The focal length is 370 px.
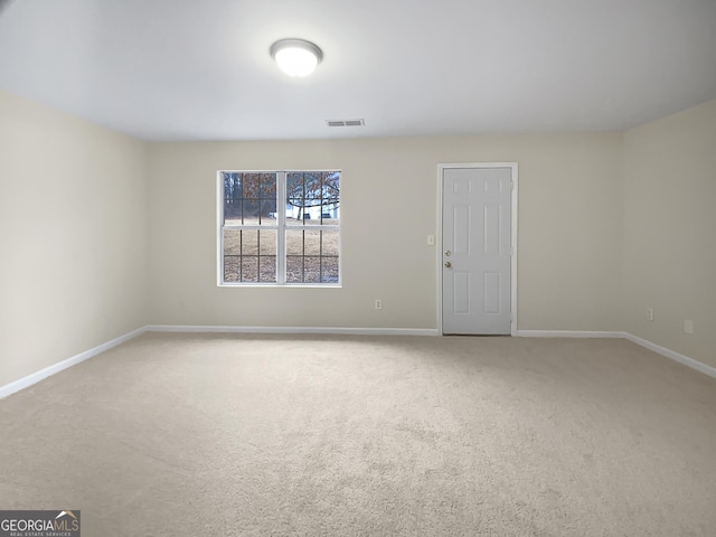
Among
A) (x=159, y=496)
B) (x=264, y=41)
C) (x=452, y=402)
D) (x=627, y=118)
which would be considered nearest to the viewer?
(x=159, y=496)

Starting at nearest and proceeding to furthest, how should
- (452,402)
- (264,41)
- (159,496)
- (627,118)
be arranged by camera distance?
1. (159,496)
2. (264,41)
3. (452,402)
4. (627,118)

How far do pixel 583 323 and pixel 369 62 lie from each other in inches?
149

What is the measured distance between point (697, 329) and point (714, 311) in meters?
0.24

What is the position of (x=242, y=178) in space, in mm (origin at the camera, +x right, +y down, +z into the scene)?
(-1507, -1172, 4801)

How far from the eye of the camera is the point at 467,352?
12.6 feet

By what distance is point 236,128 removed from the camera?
158 inches

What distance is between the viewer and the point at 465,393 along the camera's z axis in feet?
9.34

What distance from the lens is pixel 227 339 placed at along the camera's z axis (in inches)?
171

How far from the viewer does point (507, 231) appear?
4.41 meters

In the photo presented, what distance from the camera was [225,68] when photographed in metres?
2.59

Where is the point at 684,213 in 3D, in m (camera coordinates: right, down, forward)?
(3.13, -0.53, 3.54)

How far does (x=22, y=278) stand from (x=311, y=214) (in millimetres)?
2861

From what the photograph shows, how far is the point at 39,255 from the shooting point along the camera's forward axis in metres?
3.20

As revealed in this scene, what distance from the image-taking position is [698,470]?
1.88m

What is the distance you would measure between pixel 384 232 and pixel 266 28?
2.72 m

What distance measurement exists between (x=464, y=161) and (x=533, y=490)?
11.7 feet

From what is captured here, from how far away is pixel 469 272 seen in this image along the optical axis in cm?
448

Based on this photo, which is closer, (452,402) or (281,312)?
(452,402)

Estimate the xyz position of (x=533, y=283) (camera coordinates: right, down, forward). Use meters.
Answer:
(2.09, 0.18, 4.39)

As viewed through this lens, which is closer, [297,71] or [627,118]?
[297,71]

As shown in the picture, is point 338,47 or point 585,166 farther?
point 585,166

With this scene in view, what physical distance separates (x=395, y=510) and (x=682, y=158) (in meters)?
4.12
